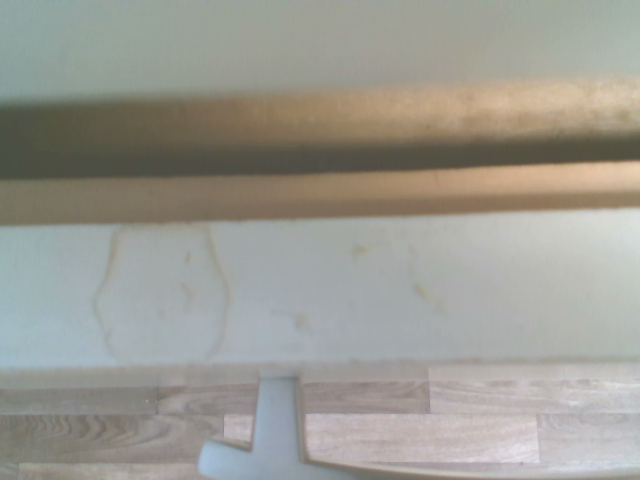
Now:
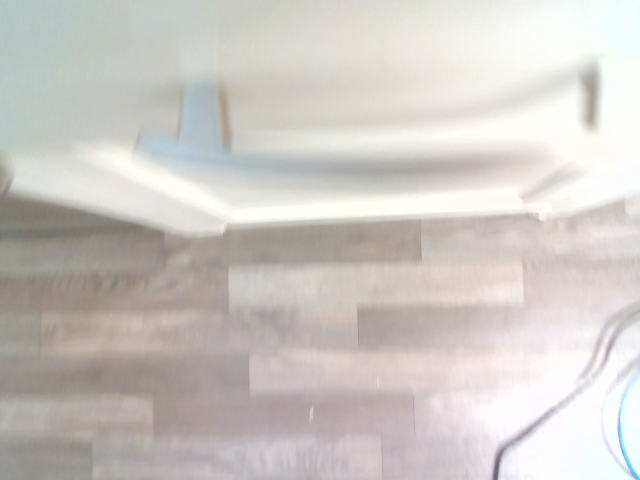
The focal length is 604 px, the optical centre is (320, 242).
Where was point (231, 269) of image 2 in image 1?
[227, 418]
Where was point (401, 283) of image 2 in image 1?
[409, 436]
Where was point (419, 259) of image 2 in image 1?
[427, 411]
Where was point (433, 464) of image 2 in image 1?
out of view
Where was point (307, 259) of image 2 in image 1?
[309, 407]
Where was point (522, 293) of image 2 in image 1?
[537, 451]
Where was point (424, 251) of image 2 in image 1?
[433, 402]
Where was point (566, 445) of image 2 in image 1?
out of view
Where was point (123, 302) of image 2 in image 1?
[109, 451]
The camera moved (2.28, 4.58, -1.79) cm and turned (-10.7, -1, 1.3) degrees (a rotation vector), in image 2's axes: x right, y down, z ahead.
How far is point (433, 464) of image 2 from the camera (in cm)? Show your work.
In image 1: out of view, so can't triangulate
Depth by eye ≈ 91.6 cm
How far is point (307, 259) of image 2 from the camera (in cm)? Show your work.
In image 1: (309, 407)
Lens distortion: small
Without the rotation = (309, 407) rotated by (10.7, 1, -1.3) degrees = (322, 290)
Parallax in y = 290 − 259 = 31 px
Pixels from centre = 290 − 242 = 48 px
Depth = (focal length × move down − pixels from centre × move ahead) ÷ parallax = (604 × 4.58 − 48 × (-1.79)) ÷ 31 = (2766.32 − (-85.92)) ÷ 31 = 2852.24 ÷ 31 = 92.0 cm
